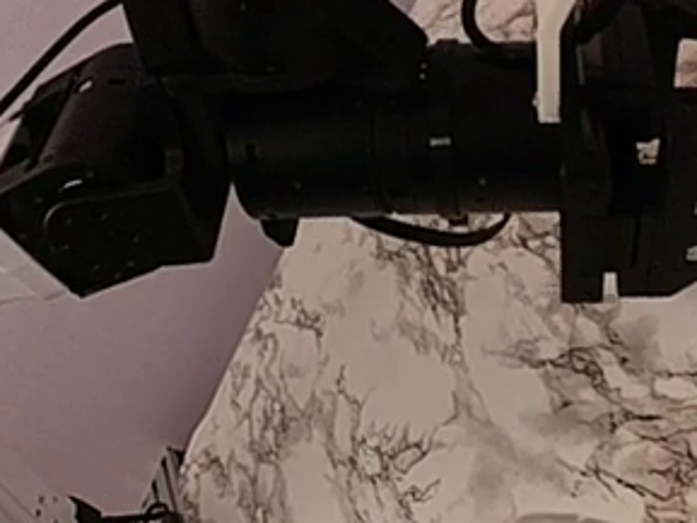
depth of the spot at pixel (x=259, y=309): 794 millimeters.
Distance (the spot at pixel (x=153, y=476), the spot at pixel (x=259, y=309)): 244 millimeters.
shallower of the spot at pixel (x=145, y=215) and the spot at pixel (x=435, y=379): The spot at pixel (x=145, y=215).
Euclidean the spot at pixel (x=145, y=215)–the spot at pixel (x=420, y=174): 89 millimeters.
